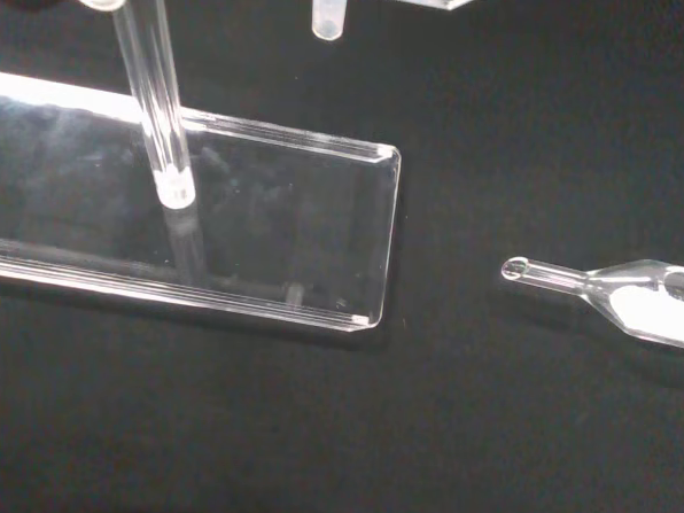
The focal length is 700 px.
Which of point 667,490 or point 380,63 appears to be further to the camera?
point 380,63

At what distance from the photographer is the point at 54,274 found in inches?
11.87

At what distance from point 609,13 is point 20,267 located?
345 millimetres

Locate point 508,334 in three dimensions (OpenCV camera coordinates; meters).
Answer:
(0.075, 0.035, 0.314)

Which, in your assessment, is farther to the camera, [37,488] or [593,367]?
[593,367]

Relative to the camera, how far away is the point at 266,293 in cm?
30.8

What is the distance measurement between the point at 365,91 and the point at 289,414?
0.570 ft

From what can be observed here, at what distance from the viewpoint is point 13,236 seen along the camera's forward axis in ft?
1.004

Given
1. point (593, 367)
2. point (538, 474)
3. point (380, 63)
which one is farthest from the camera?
point (380, 63)

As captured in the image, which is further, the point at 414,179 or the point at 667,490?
the point at 414,179

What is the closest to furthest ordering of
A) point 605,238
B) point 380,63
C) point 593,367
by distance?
1. point 593,367
2. point 605,238
3. point 380,63

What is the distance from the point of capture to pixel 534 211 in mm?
345

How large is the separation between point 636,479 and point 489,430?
6.4 centimetres

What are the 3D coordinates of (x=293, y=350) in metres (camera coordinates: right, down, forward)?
(-0.021, 0.040, 0.299)

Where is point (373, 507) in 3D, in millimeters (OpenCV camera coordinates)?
(12, 99, 275)

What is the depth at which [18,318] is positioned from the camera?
0.293 metres

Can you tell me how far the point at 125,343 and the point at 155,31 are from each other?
13.2 centimetres

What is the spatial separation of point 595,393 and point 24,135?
0.925 feet

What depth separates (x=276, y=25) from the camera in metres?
0.378

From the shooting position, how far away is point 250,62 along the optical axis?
366 mm

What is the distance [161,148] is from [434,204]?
13.2 centimetres

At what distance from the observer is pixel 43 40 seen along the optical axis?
355 millimetres

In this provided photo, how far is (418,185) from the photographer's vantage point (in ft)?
1.128
